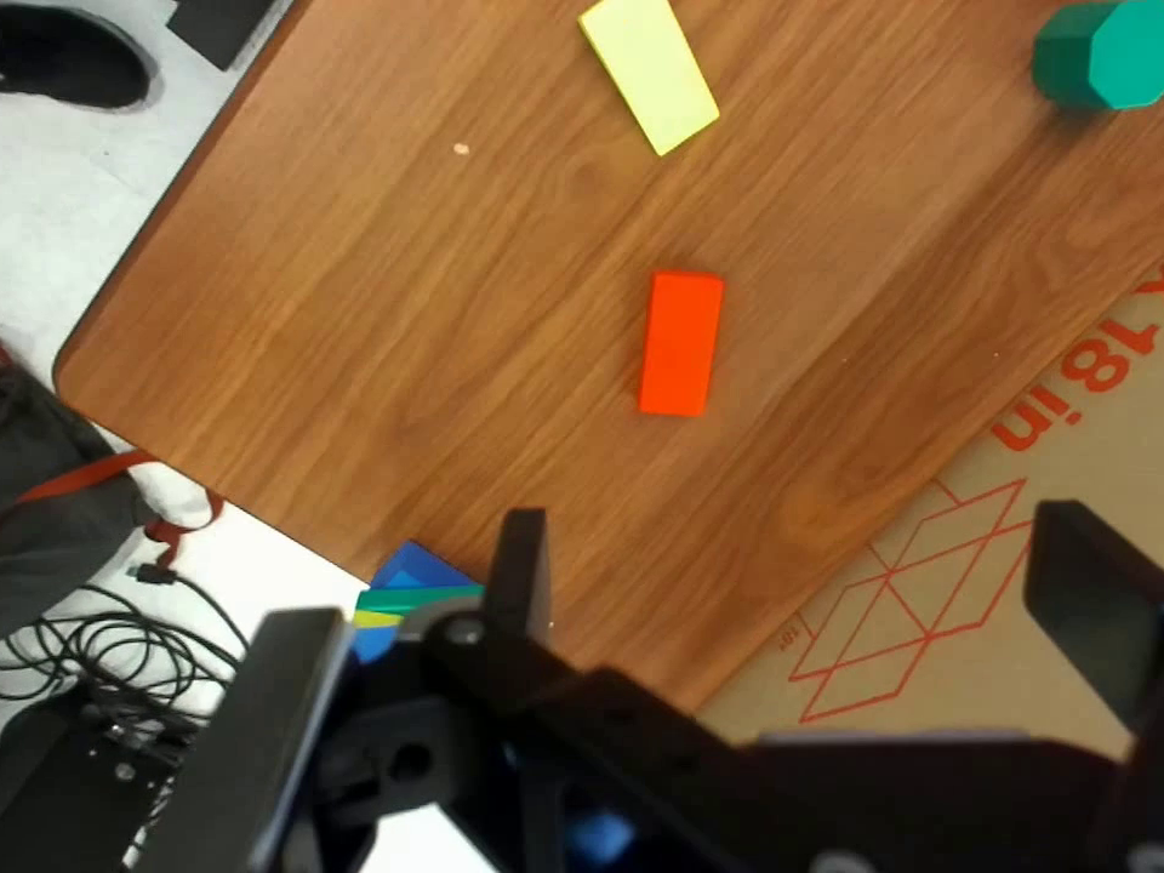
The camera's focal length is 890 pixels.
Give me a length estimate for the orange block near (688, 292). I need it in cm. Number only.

6.3

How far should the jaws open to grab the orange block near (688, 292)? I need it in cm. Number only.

2.9

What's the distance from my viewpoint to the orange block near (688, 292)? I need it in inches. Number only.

14.7

